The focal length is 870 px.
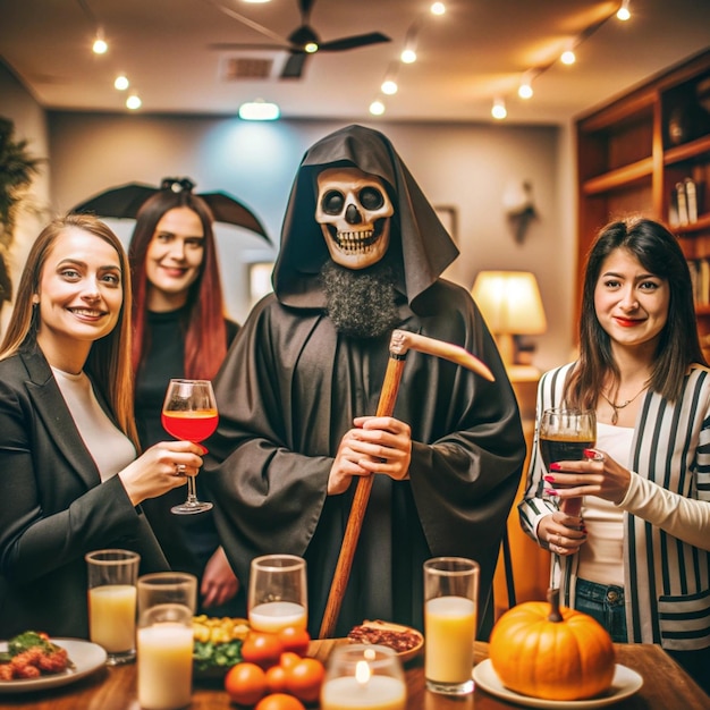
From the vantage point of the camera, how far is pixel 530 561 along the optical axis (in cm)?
369

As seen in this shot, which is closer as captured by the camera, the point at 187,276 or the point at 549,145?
the point at 187,276

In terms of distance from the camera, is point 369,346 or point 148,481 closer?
point 148,481

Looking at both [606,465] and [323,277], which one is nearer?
[606,465]

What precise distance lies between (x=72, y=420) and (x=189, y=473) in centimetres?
32

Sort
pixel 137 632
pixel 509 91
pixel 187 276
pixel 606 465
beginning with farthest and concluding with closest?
pixel 509 91, pixel 187 276, pixel 606 465, pixel 137 632

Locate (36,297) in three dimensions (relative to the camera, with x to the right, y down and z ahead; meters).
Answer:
(-0.80, -0.14, 2.19)

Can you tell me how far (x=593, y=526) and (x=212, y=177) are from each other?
123 inches

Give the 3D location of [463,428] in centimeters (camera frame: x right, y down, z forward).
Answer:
(30, 20, 240)

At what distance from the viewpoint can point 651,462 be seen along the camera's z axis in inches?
86.7

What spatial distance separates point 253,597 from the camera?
1.55 m

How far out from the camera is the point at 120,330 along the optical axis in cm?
231

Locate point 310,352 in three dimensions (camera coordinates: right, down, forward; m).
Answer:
(-0.12, -0.01, 2.42)

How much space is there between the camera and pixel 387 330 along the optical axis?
2416 mm

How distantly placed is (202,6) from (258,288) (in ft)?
4.52

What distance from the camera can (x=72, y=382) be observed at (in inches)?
86.4

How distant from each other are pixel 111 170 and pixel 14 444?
2.90 meters

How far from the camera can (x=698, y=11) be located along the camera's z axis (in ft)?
12.2

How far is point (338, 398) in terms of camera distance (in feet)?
7.88

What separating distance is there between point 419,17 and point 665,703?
10.4 ft

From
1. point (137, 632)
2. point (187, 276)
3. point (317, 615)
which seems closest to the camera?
point (137, 632)

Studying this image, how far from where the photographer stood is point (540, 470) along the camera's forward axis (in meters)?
2.32

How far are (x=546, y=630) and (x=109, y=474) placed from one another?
117cm
